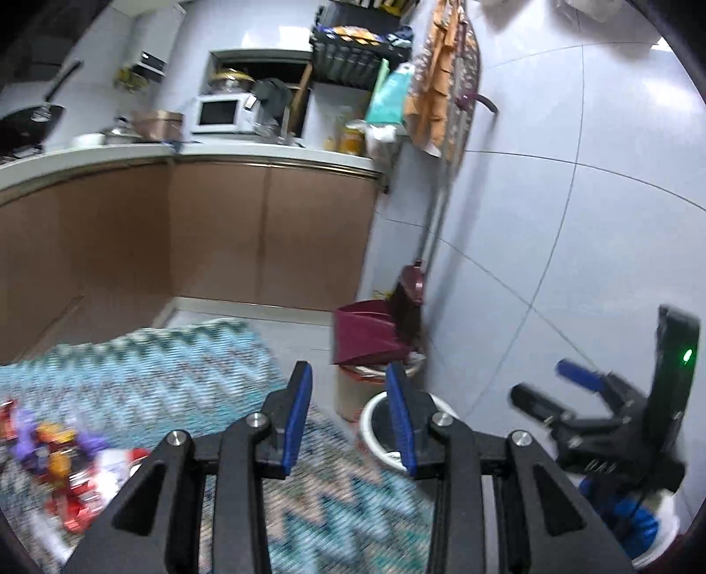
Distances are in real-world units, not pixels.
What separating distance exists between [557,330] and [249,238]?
3.572 ft

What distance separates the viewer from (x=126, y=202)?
615 millimetres

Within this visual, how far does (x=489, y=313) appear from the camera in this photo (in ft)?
1.89

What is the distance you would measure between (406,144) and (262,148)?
0.54 m

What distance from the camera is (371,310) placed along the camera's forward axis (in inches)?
36.07

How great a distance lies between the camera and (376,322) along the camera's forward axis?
89.2 centimetres

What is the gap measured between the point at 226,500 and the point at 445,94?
95.6cm

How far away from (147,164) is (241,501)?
107.1 cm

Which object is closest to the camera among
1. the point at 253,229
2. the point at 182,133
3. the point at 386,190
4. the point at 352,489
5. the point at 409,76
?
the point at 352,489

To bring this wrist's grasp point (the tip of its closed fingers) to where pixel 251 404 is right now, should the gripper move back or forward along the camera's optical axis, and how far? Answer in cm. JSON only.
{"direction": "forward", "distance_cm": 17.7}

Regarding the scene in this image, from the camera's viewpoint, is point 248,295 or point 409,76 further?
point 248,295

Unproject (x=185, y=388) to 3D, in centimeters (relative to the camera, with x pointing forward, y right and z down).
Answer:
(30.6, -22.3, 12.3)

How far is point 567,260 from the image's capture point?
0.36m

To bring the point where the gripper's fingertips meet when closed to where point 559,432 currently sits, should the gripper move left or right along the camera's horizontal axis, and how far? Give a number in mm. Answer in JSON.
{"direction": "right", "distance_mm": 118}

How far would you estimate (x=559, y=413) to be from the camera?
11.6 centimetres

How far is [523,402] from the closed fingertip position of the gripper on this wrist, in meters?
0.12

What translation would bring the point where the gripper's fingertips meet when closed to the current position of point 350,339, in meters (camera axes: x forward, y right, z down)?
(0.643, 0.002, 0.086)

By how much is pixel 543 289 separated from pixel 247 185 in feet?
3.40

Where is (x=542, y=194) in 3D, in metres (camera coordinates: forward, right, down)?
(0.412, 0.384, -0.205)

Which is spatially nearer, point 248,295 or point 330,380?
point 330,380

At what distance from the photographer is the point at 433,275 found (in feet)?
2.83

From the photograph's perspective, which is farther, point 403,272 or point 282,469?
point 403,272

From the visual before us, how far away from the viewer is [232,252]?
3.541 ft

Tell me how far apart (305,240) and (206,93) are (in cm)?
122.9

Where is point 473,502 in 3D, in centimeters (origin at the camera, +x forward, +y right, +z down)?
(4.7, 3.0, 5.0)

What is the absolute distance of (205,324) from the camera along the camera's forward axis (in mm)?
428

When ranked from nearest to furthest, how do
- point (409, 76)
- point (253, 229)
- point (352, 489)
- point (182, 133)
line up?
point (352, 489) < point (409, 76) < point (253, 229) < point (182, 133)
